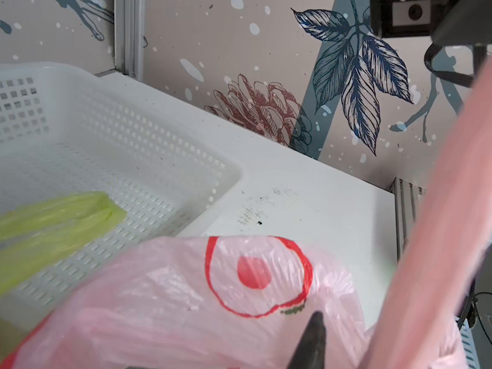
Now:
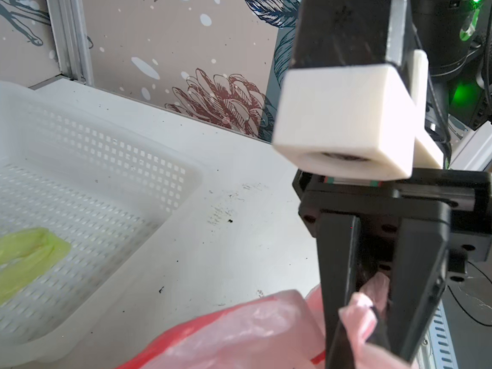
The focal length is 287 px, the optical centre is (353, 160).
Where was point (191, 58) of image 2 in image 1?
[235, 63]
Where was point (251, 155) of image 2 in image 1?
[283, 162]
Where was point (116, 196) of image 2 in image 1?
[155, 185]
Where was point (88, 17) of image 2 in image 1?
[147, 19]
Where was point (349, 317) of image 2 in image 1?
moved
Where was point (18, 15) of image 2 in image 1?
[87, 12]
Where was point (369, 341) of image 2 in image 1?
moved
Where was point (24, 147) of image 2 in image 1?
[78, 128]
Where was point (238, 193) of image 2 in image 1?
[268, 197]
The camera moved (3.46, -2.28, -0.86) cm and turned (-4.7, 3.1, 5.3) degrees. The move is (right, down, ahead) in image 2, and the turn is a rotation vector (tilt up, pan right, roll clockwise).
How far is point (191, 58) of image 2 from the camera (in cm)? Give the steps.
Same point in image 1: (235, 63)
Lens distortion: small, but non-square pixels can throw off triangulation
Estimated depth ≈ 67.0 cm
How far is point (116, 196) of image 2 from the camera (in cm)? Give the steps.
Same point in image 1: (155, 185)
Lens distortion: small
With the camera's turn undone = (155, 185) rotated by (4.7, -3.1, -5.3) degrees = (135, 181)
Disparity in x = 135 − 116 = 19 px
Pixels from centre = 135 − 353 = -218 px
Depth = (focal length × move right − pixels from centre × move ahead) / disparity = (287 × 3.46 − (-218) × (-0.86)) / 19 = (993.02 − 187.48) / 19 = 805.54 / 19 = 42.4 cm
